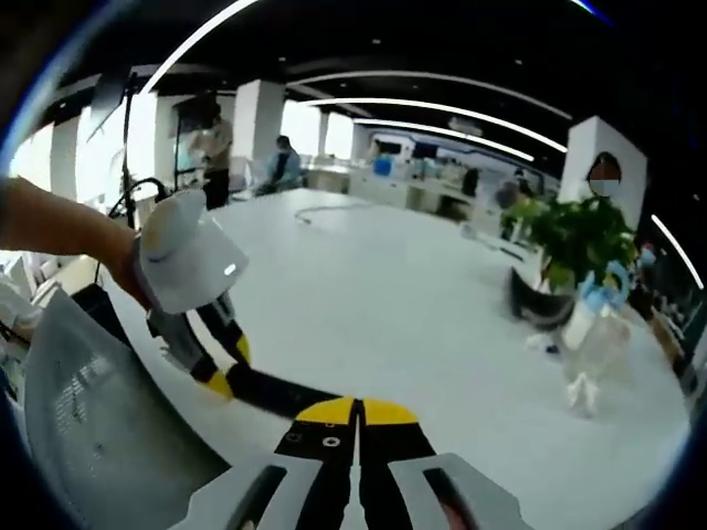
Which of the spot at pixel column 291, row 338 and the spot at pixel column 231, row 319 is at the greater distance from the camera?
the spot at pixel column 291, row 338
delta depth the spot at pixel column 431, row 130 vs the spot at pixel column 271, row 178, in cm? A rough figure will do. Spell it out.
one hundred sixty-two centimetres
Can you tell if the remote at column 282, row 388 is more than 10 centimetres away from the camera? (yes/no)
yes
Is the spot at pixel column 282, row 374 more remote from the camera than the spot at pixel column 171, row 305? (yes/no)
yes
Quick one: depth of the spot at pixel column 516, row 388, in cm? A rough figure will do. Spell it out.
twenty-five centimetres
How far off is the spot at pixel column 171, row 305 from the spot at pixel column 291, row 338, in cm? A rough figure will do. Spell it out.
twenty centimetres
